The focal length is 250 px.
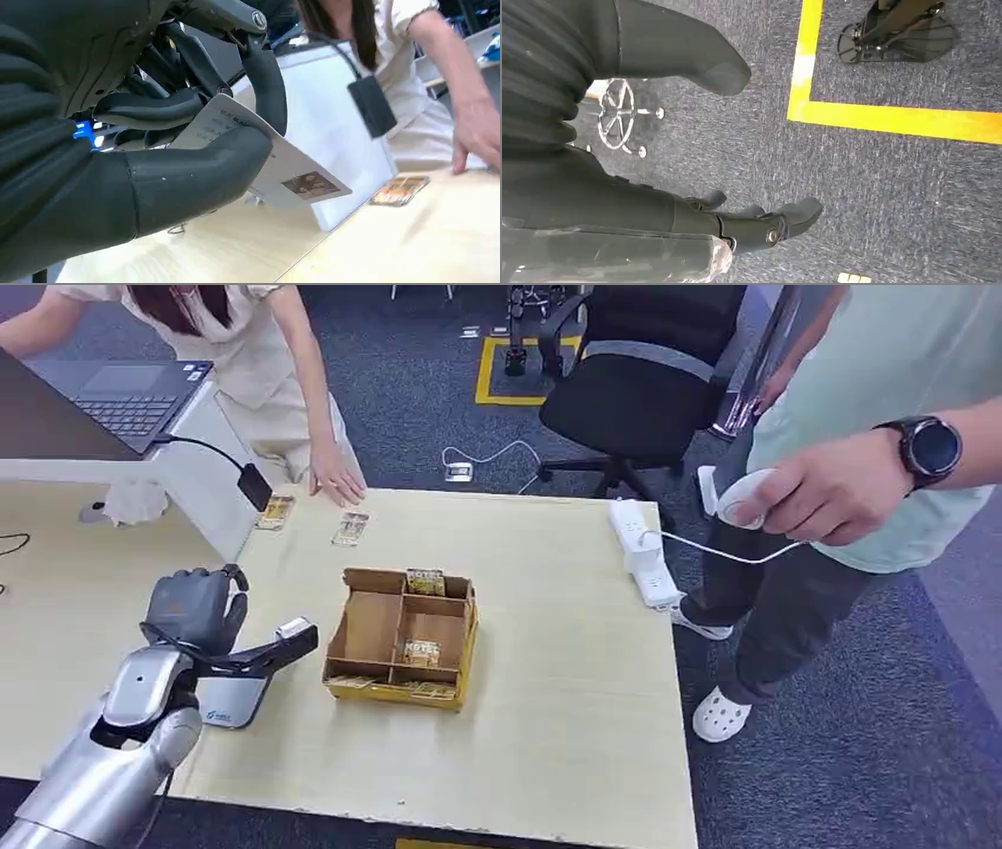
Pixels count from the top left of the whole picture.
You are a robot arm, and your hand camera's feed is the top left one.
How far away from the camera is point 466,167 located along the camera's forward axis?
14.72 inches

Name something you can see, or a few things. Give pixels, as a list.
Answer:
- card [277,168]

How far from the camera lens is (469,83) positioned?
0.370 meters

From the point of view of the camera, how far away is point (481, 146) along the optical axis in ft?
1.108

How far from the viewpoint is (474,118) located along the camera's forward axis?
0.352 metres

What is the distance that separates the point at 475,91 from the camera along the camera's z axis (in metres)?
0.362

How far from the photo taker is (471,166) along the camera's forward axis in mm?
372

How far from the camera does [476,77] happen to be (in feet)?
1.218
